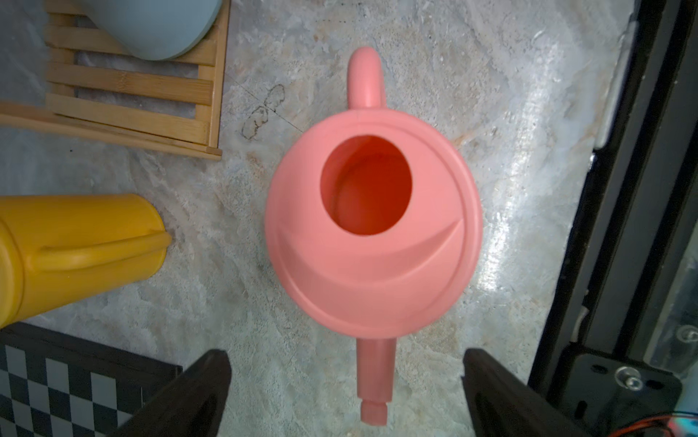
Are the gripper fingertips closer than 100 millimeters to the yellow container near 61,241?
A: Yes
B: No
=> B: No
